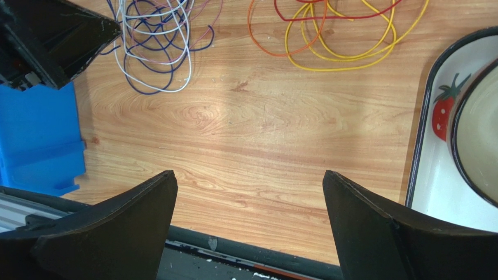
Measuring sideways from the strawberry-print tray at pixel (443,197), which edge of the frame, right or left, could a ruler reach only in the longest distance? left
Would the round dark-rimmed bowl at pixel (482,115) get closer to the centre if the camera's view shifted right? yes
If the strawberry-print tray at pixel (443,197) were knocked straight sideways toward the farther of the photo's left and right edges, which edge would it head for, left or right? left
